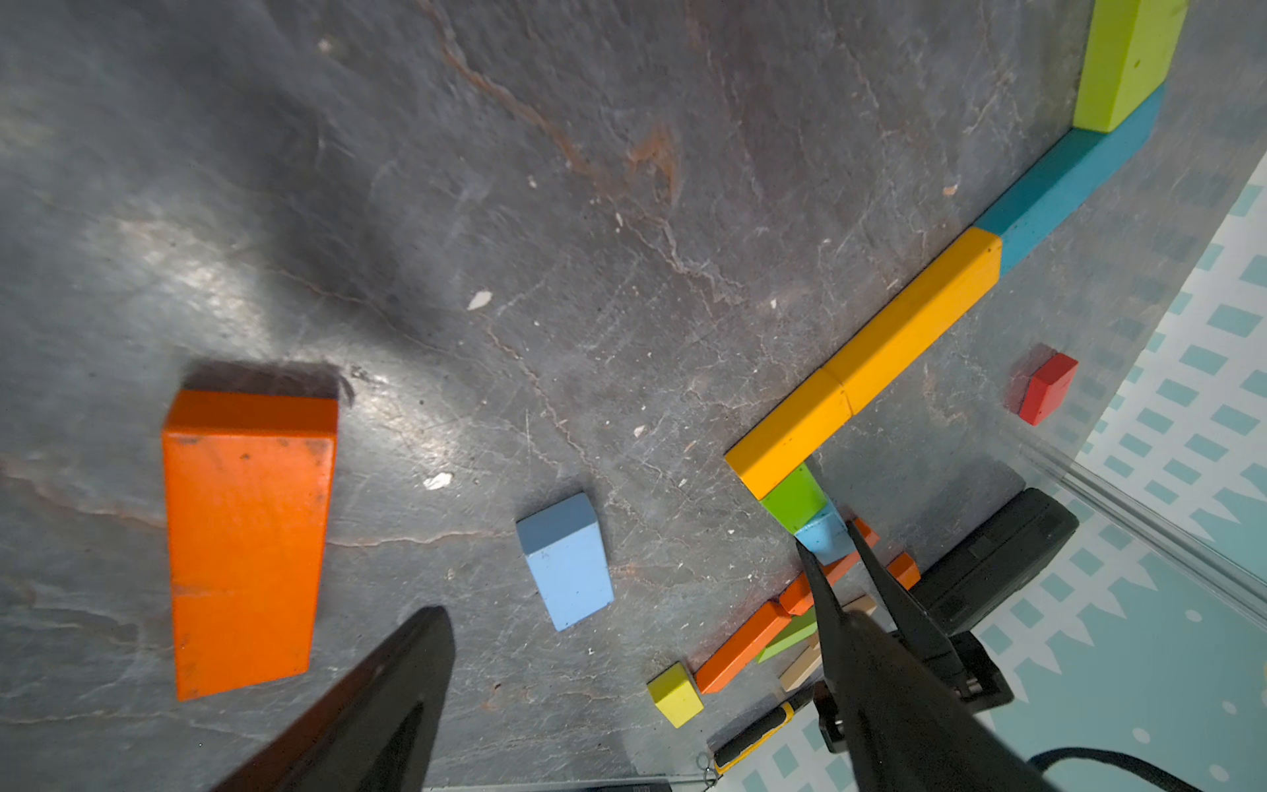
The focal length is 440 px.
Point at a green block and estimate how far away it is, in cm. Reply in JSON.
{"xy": [794, 501], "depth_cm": 23.9}
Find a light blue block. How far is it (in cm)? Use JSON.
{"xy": [1084, 158], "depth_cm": 18.9}
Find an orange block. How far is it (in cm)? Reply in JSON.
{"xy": [248, 449], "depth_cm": 9.4}
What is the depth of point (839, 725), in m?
0.26
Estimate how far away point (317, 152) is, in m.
0.09
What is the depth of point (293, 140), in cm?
8.3
